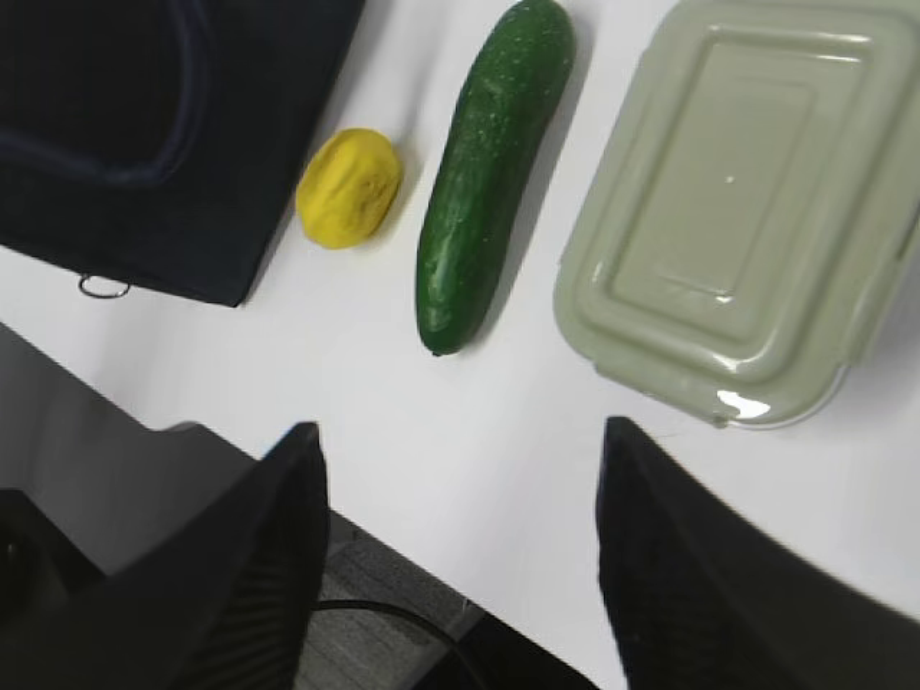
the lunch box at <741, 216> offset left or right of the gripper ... right: 9 cm
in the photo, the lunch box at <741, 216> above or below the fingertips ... above
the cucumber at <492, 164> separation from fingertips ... 23 cm
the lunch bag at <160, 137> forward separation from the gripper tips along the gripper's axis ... 25 cm
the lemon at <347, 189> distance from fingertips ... 28 cm
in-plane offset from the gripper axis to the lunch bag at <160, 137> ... left: 14 cm / up: 1 cm
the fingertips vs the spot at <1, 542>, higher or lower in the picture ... higher
